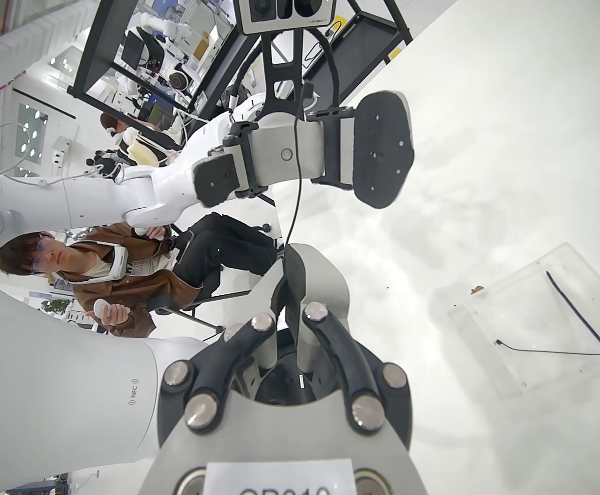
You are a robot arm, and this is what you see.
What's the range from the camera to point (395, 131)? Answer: Somewhere near 11.2 cm.
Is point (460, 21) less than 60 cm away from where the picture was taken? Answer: yes
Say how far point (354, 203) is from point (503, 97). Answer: Around 23.3 cm, point to point.
